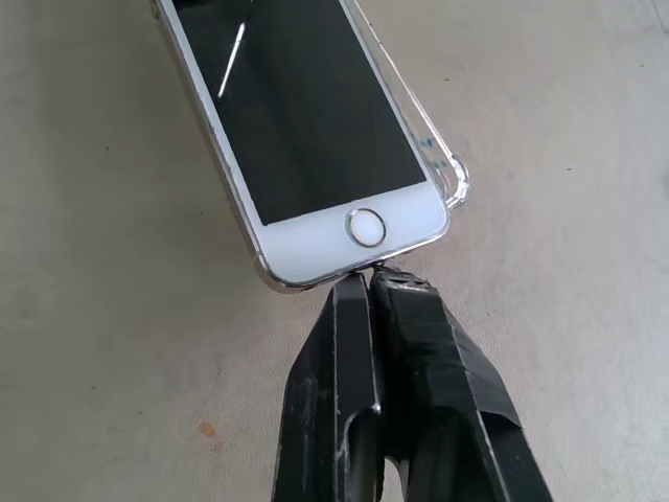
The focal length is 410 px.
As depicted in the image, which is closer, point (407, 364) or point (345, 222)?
point (407, 364)

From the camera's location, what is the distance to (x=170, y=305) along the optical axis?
97 mm

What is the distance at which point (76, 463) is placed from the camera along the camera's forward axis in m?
0.09

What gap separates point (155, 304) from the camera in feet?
0.32

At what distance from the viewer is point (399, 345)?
67 millimetres

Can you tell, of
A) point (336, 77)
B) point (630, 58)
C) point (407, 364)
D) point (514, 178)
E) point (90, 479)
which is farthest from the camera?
point (630, 58)

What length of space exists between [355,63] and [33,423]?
11.8cm

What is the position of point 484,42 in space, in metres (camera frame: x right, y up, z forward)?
(0.058, 0.078, 0.153)

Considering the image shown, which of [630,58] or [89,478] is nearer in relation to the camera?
[89,478]

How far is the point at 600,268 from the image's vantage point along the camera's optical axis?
146 millimetres

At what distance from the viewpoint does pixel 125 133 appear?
10.1 centimetres

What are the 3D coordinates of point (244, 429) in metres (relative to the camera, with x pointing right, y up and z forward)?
(-0.020, -0.042, 0.097)

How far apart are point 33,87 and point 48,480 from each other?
90 mm

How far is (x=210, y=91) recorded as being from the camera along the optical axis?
10.2cm

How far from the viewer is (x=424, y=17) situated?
0.14 metres

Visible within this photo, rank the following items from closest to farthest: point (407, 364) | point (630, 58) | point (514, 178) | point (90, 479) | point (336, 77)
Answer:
point (407, 364)
point (90, 479)
point (336, 77)
point (514, 178)
point (630, 58)

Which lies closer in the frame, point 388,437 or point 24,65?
point 388,437

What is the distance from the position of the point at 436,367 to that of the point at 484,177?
93 mm

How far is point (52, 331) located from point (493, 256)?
0.12m

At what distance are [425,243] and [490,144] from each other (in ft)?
0.18

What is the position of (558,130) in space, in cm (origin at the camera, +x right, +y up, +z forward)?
(8.8, 4.6, 15.6)

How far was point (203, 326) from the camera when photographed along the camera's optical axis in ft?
0.32
